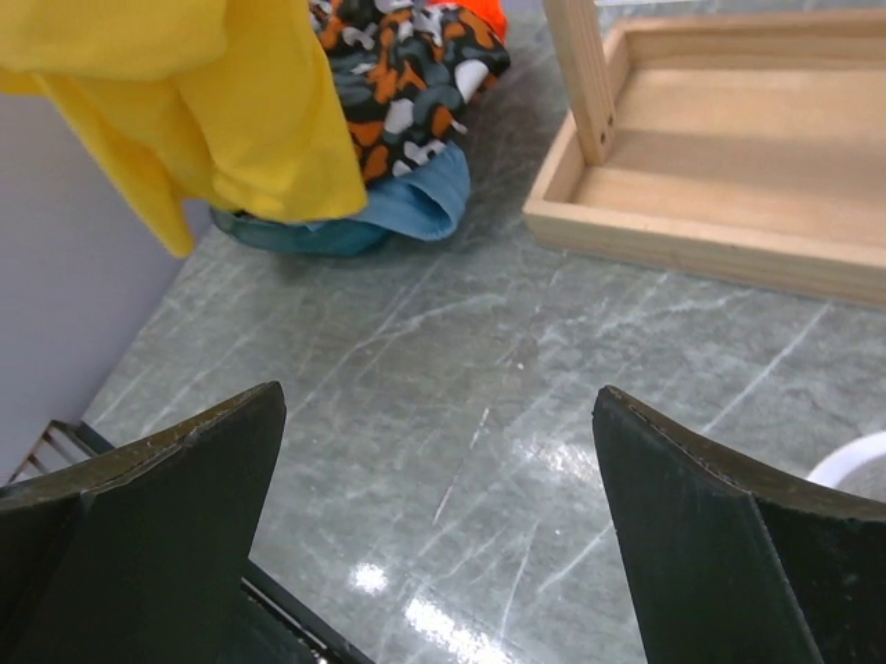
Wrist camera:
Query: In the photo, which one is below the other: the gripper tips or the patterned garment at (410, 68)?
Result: In the photo, the gripper tips are below the patterned garment at (410, 68).
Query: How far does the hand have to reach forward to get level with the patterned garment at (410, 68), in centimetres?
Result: About 37.2 centimetres.
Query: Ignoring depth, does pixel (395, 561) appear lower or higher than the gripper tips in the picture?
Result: Pixel (395, 561) is lower in the picture.
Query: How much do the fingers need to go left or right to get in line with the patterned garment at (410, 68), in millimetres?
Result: Approximately 34 millimetres left.
